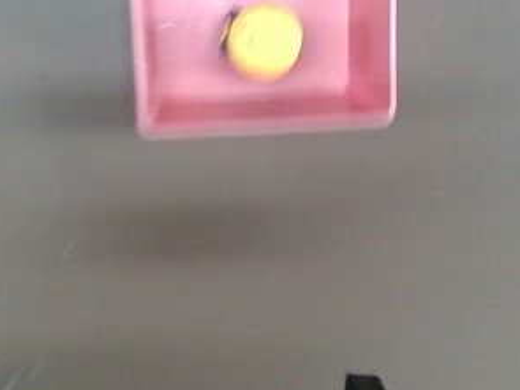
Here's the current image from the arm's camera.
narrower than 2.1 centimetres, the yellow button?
no

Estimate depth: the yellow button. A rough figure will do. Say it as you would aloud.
thirty-six centimetres

